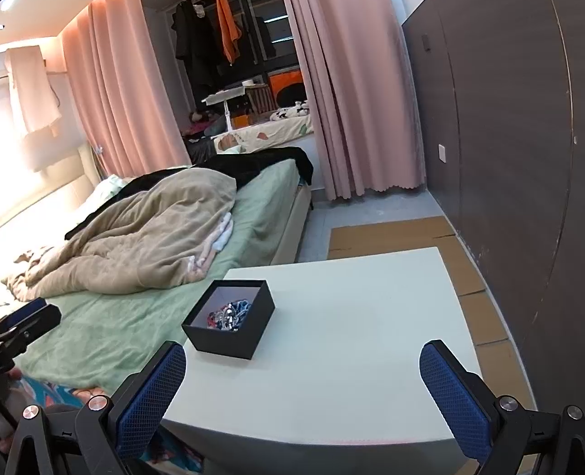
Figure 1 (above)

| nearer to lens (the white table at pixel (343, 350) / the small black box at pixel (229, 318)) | the white table |
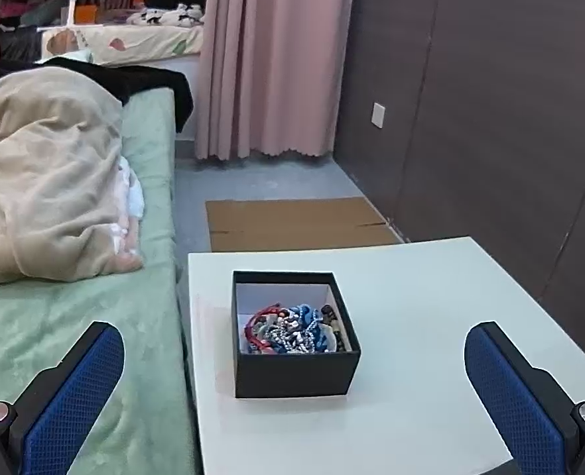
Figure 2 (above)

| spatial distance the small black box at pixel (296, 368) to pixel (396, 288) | 0.7ft |
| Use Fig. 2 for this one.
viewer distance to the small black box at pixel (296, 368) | 1.1ft |
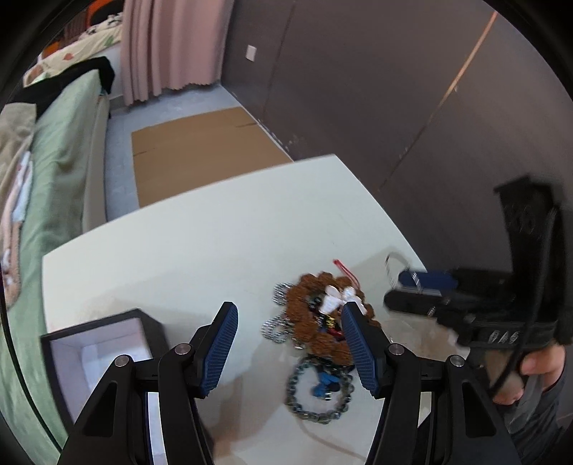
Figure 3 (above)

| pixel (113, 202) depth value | 2.1ft |
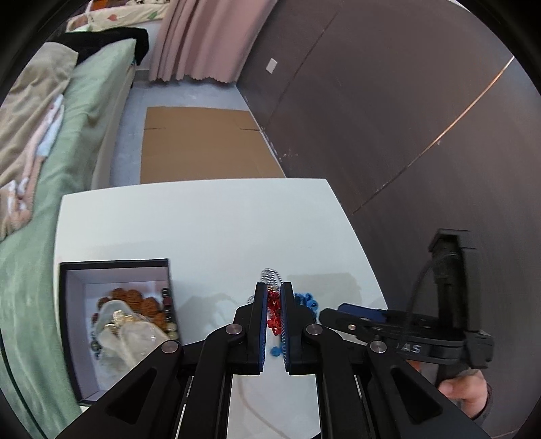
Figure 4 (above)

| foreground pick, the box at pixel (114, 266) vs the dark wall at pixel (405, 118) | the box |
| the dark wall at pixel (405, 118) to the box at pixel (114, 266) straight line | 2.5ft |
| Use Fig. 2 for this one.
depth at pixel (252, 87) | 5.7ft |
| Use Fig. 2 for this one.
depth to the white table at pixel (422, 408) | 1.1ft |
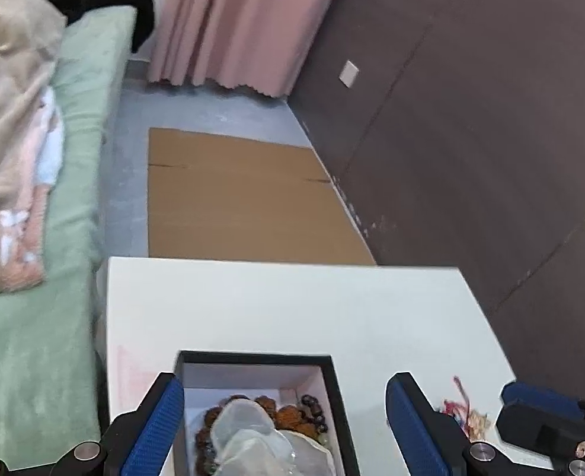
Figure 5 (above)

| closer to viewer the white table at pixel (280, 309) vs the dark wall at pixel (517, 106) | the white table |
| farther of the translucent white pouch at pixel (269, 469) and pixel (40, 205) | pixel (40, 205) |
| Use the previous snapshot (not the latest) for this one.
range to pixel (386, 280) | 2.1ft |
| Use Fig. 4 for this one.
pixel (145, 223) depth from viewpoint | 0.7ft |
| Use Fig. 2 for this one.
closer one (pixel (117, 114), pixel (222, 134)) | pixel (117, 114) |
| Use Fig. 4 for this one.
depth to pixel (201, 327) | 0.6ft |
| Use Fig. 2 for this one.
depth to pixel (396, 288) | 1.7ft |
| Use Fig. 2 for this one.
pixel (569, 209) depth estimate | 2.5ft |
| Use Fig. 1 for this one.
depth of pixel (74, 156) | 6.4ft |
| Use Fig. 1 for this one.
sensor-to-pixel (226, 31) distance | 5.9ft |
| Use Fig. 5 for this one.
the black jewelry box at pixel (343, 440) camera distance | 0.7ft |
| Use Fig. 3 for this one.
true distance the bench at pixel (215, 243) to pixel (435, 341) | 0.9ft |
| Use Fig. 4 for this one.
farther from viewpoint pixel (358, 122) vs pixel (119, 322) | pixel (358, 122) |
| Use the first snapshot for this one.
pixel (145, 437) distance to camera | 0.2ft |
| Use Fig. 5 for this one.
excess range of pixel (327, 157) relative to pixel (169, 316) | 3.9ft |
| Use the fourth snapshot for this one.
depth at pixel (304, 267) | 0.9ft |
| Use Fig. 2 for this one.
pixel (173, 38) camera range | 5.4ft |
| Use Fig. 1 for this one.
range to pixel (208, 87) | 6.9ft |
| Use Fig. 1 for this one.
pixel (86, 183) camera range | 6.9ft |
